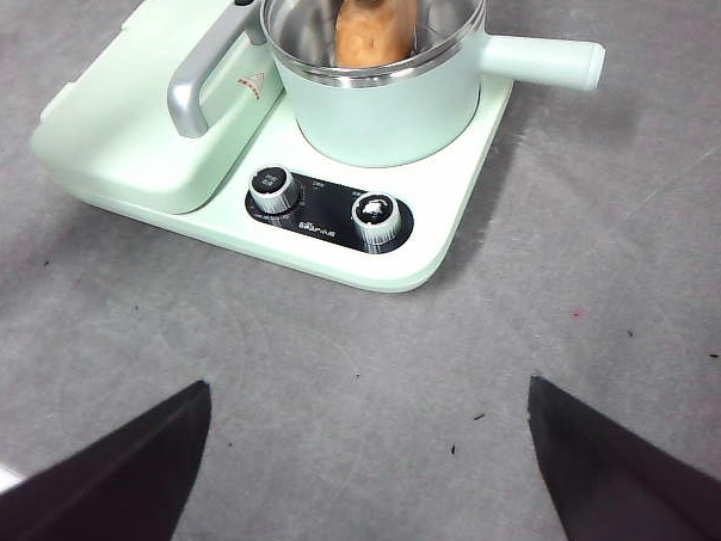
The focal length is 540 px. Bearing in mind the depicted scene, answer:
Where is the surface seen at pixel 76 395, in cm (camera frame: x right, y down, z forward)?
(-21.8, 9.7, 42.1)

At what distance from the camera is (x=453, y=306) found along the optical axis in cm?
40.9

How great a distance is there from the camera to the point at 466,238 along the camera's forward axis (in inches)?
17.22

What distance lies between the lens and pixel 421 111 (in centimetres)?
37.2

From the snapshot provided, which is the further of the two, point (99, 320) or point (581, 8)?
point (581, 8)

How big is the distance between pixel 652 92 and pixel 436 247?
27.9cm

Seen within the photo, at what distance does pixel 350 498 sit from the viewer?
1.151 feet

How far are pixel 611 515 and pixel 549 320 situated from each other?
0.319m

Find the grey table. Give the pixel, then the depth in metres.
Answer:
(334,376), 0.395 metres

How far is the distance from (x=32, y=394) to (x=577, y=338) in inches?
16.35

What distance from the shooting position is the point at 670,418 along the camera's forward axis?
0.345m

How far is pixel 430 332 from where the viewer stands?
0.401 meters

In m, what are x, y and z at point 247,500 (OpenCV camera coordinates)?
(-0.075, 0.153, 0.361)

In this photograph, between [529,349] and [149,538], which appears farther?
[529,349]

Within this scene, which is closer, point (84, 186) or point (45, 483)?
point (45, 483)

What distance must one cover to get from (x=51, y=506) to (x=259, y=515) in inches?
12.17

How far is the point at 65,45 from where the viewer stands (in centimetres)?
66.7

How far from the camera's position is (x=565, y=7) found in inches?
22.06
